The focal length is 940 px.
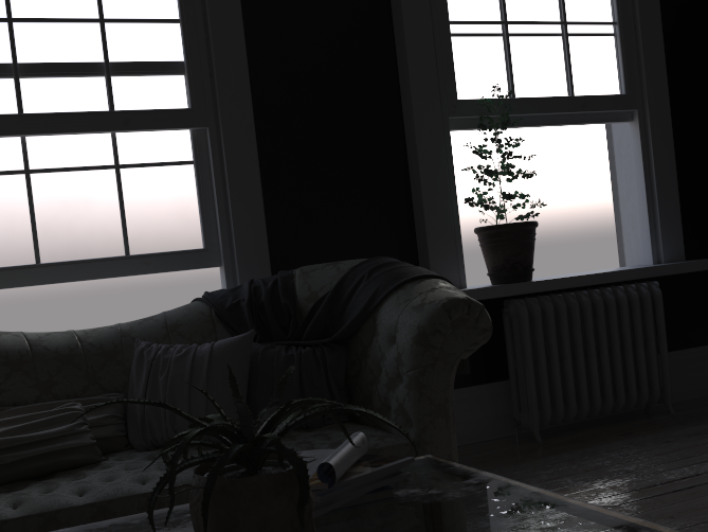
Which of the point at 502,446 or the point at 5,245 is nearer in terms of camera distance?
the point at 5,245

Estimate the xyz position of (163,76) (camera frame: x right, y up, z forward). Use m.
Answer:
(-0.97, 0.96, 4.83)

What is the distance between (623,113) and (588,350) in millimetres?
1595

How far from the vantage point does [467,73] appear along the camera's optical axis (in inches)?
217

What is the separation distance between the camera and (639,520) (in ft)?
5.67

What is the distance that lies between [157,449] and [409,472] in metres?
1.72

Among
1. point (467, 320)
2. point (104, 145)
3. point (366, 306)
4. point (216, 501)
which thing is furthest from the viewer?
point (104, 145)

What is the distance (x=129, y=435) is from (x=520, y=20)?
11.2 ft

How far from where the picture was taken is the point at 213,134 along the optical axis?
4892 mm

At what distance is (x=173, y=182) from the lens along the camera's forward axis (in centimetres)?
488

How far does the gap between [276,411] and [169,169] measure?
3.34 m

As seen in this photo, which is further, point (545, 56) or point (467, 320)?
point (545, 56)

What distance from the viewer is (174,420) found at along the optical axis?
3.81 meters

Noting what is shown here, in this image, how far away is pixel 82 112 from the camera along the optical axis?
465cm

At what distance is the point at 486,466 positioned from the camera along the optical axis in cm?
482

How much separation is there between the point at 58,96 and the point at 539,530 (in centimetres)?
365

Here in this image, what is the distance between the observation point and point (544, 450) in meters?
5.04

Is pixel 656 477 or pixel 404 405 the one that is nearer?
pixel 404 405

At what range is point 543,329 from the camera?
539 cm

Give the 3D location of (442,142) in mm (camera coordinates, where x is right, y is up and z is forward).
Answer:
(509, 703, 5368)

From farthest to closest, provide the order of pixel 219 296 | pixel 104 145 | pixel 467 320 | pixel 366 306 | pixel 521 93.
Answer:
pixel 521 93 → pixel 104 145 → pixel 219 296 → pixel 366 306 → pixel 467 320

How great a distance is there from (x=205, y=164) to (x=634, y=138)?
2796 mm

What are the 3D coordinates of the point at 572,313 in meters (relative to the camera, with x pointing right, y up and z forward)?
(1.26, -0.27, 5.39)
